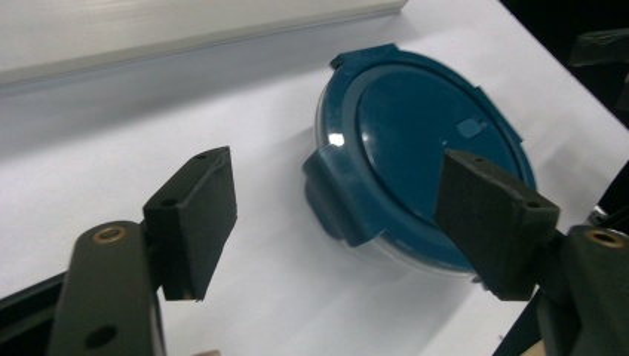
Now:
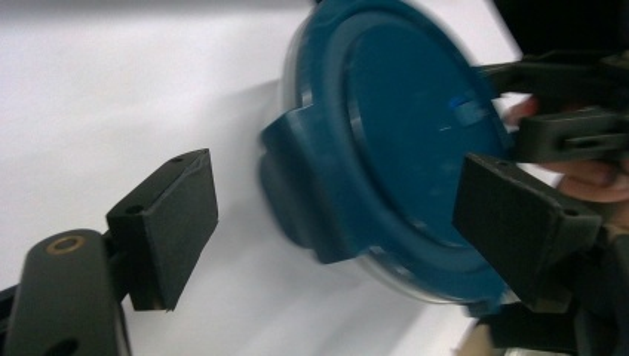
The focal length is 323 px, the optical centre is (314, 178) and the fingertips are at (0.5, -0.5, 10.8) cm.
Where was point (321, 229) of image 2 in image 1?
[348, 224]
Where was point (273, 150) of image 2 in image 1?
[311, 175]
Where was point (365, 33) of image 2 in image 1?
[375, 81]
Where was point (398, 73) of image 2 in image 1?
[404, 106]
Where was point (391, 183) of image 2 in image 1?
[398, 189]
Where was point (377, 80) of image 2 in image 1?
[386, 115]
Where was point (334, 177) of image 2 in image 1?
[354, 187]
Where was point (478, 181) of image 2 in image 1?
[455, 177]
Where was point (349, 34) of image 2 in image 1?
[362, 85]
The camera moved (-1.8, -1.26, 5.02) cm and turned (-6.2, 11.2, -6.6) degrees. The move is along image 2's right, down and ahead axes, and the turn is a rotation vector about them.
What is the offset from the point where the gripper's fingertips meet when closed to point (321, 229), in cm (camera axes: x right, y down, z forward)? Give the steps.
Same point in image 1: (348, 224)
Lens distortion: small
Without the rotation = (348, 224) rotated by (6.2, -11.2, 6.6) degrees = (281, 189)
Disparity in x = 281 - 321 = -40 px
Pixels from centre = 281 - 314 = -33 px
Depth = (focal length × move right - pixels from centre × move ahead) / disparity = (323 × (-1.8) - (-33) × 5.02) / (-40) = (-581.4 - (-165.66)) / (-40) = -415.74 / (-40) = 10.4 cm
Right of the camera = (x - centre x) × depth / focal length = (321 - 314) × 10.4 / 323 = 0.2 cm
Down from the camera = (y - centre y) × depth / focal length = (229 - 178) × 10.4 / 323 = 1.6 cm
Offset = (right, down, depth) - fingertips = (0.2, 1.6, 10.4) - (0.5, -0.5, 10.8) = (-0.3, 2.1, -0.4) cm
Would closing now pinch that exact spot? no
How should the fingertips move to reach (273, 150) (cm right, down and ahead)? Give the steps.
Same point in image 1: (311, 175)
Lens distortion: small
Without the rotation = (311, 175) rotated by (6.2, -11.2, 6.6) degrees = (249, 135)
Disparity in x = 249 - 273 = -24 px
Pixels from centre = 249 - 314 = -65 px
Depth = (focal length × move right - pixels from centre × move ahead) / disparity = (323 × (-1.8) - (-65) × 5.02) / (-24) = (-581.4 - (-326.3)) / (-24) = -255.1 / (-24) = 10.6 cm
Right of the camera = (x - centre x) × depth / focal length = (273 - 314) × 10.6 / 323 = -1.3 cm
Down from the camera = (y - centre y) × depth / focal length = (150 - 178) × 10.6 / 323 = -0.9 cm
Offset = (right, down, depth) - fingertips = (-1.3, -0.9, 10.6) - (0.5, -0.5, 10.8) = (-1.8, -0.4, -0.2) cm
Would closing now pinch that exact spot? yes
